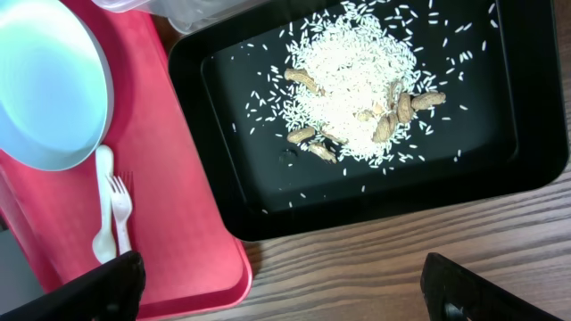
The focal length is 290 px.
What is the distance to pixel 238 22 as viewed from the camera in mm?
230

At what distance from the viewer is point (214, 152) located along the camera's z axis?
0.27 m

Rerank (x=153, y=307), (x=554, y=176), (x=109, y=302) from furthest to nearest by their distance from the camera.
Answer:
(x=153, y=307), (x=554, y=176), (x=109, y=302)

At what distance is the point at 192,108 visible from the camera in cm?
25.9

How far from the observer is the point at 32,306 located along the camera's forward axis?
0.06 metres

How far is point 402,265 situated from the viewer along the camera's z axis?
280mm

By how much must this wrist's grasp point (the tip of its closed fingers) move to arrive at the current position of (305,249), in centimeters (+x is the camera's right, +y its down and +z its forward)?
(2.4, 5.7, 20.3)

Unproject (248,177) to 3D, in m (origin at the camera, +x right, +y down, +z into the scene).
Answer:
(-0.034, 0.018, 0.291)

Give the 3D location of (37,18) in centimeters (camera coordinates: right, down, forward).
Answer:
(-24.7, -14.2, 28.9)

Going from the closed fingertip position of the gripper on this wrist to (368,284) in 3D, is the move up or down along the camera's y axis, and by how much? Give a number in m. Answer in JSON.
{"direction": "down", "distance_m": 0.092}

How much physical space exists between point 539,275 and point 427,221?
4.19 inches

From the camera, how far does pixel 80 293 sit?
66 millimetres

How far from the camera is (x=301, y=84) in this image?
0.839ft

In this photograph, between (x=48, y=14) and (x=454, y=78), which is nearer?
(x=454, y=78)

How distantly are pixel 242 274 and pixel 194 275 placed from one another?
0.196ft

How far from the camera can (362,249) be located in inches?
11.21

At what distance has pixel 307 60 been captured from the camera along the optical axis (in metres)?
0.25

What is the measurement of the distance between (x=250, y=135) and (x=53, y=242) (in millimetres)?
310

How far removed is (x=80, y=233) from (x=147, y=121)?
0.595ft

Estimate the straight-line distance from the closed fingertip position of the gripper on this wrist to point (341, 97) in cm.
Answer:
18.4

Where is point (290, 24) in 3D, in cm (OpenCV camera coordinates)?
(0.7, -11.6, 24.6)

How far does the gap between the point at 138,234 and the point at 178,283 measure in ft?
0.25

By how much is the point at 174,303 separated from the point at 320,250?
19.7cm

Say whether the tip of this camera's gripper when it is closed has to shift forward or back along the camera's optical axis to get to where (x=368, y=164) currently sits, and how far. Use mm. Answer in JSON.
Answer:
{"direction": "forward", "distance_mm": 167}

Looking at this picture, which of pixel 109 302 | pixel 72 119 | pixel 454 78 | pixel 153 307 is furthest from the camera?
pixel 153 307

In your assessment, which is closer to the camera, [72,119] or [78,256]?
[72,119]

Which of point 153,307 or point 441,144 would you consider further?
point 153,307
